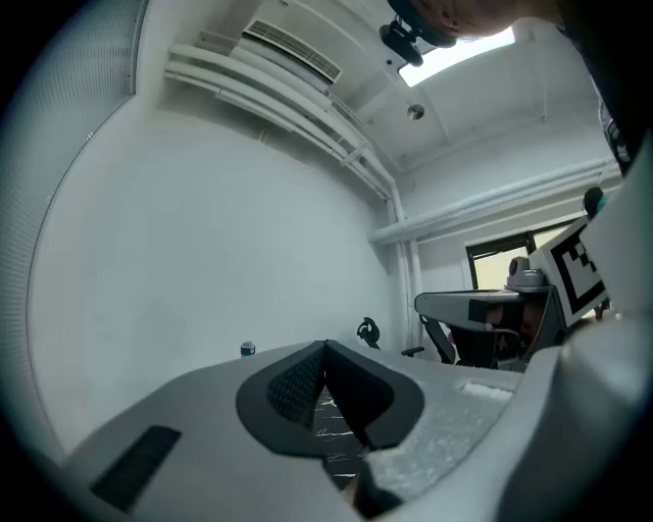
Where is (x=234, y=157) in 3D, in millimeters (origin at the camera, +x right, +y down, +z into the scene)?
(-765, -873, 1043)

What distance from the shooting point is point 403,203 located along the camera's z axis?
7.053ft

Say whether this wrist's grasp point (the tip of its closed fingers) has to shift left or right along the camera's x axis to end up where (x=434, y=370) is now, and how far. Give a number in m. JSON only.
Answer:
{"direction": "right", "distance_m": 0.042}

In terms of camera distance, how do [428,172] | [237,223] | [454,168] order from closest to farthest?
[237,223] < [454,168] < [428,172]

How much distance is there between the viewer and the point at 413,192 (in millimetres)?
2051

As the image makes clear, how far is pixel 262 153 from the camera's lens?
1247 millimetres

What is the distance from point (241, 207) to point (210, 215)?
23.5cm

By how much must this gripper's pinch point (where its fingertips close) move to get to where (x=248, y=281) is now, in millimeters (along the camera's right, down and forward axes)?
(-528, 89, 869)

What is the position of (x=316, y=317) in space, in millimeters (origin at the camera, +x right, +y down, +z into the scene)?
(-72, 489, 1281)

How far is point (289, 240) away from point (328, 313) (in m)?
0.745

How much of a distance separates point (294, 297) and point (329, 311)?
39.0cm

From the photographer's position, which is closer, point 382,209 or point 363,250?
point 363,250

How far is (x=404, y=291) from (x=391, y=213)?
1.147 m

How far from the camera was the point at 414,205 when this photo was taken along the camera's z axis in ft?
6.604

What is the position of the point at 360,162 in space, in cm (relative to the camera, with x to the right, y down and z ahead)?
(48.3, -134.4, 186.6)

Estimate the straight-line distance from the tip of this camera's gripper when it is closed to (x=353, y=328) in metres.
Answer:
1.613

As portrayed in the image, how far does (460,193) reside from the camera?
154.5 cm

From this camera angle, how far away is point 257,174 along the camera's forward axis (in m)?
1.172

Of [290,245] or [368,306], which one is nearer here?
[290,245]

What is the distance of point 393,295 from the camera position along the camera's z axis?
2.184 metres

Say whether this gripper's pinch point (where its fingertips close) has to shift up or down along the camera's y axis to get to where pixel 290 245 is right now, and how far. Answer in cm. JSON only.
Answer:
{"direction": "up", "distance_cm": 18.6}

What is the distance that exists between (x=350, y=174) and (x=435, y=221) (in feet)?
4.820

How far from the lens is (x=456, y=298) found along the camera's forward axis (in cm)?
11.3

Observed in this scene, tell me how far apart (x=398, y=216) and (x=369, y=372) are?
212.6 cm

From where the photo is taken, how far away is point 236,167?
3.432ft

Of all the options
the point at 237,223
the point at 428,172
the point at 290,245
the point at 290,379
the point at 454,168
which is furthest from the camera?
the point at 428,172

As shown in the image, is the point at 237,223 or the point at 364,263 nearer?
the point at 237,223
